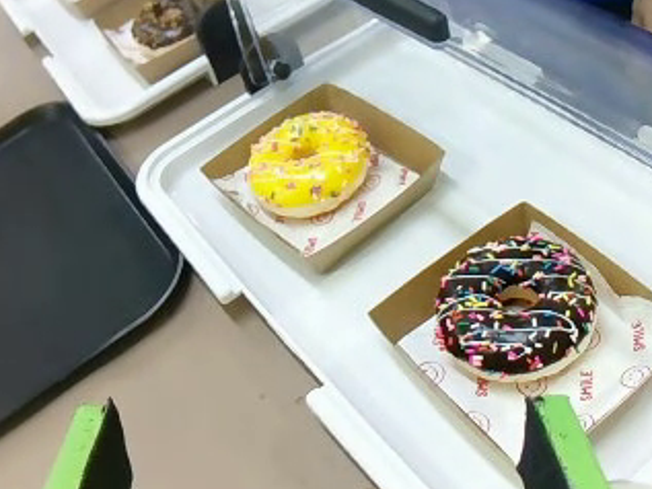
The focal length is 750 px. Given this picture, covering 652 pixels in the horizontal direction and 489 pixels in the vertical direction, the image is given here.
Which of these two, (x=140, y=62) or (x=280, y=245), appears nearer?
(x=280, y=245)

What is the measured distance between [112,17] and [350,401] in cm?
58.7

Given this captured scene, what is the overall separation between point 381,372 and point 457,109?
24.3 cm

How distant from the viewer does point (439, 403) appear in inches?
16.84

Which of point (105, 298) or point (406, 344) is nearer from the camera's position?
point (406, 344)

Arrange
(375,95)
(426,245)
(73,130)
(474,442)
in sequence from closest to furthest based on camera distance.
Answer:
(474,442) → (426,245) → (375,95) → (73,130)

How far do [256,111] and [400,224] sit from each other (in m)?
0.181

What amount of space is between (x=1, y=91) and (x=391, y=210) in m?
0.531

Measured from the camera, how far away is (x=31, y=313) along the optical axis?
1.850ft

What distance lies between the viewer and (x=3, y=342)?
55.1cm

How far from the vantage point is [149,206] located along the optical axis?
0.569 meters

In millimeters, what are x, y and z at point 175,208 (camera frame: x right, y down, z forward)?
(-115, -27, 563)

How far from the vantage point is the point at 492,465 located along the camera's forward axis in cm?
39.7

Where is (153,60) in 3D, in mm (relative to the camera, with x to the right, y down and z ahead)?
(-173, -180, 710)

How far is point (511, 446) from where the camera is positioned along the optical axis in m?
0.392

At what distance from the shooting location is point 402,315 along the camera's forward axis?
45.6 centimetres

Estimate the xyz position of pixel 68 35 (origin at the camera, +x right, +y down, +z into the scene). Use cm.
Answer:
(-31.0, -24.4, 82.9)

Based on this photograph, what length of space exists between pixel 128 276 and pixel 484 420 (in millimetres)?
295

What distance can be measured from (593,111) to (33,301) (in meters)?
0.456

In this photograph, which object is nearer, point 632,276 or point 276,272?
point 632,276

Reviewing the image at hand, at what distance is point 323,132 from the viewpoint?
0.552 meters

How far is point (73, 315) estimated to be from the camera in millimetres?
551

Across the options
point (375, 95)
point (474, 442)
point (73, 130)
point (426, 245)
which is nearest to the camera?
point (474, 442)
